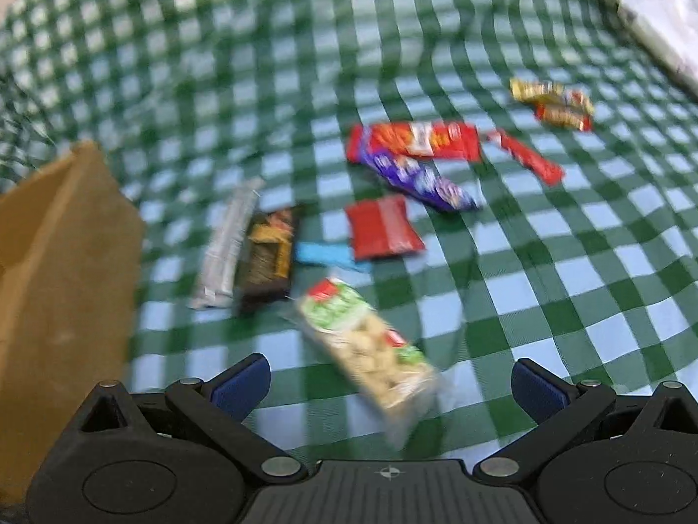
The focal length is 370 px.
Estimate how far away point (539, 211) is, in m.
0.309
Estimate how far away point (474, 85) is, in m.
0.464
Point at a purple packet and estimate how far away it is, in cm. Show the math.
Position in the image: (404, 173)
Opposite edges: (410, 195), (425, 165)
Span in the image = √((425 − 410)² + (195 − 165)²) = 34 px
Actual span ≈ 3.1 cm
Distance = focal length × actual span ÷ span in the image = 370 × 3.1 ÷ 34 = 33.7 cm
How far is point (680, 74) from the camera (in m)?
0.430
